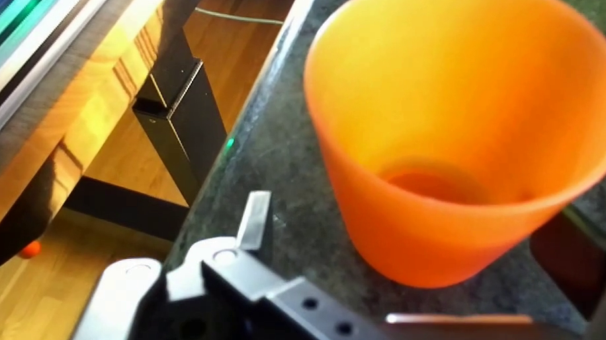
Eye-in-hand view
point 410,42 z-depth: 14.9 cm
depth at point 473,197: 18.7 cm
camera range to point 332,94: 13.5 cm
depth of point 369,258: 17.0 cm
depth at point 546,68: 13.4 cm
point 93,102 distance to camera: 43.2 cm
